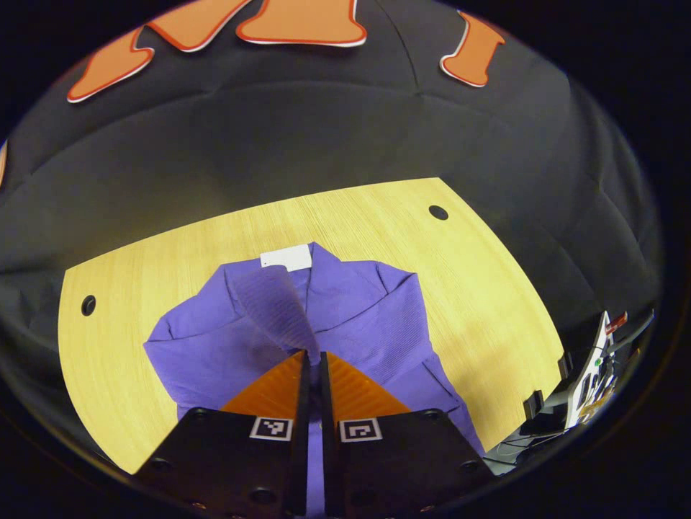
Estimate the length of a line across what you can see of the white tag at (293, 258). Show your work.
Real span: about 9.0 cm
Edge pixels: (262, 265), (310, 255)
Apparent span = sqrt((310 - 262)^2 + (265 - 255)^2) = 49 px
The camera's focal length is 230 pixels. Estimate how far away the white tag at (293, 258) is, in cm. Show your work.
Depth = focal length * real span / apparent span = 230 * 9.0 / 49 = 42.2 cm
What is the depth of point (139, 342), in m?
0.310
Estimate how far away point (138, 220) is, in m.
0.379
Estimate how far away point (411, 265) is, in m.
0.420
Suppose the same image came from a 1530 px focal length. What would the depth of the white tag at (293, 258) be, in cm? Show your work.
Depth = focal length * real span / apparent span = 1530 * 9.0 / 49 = 281.0 cm
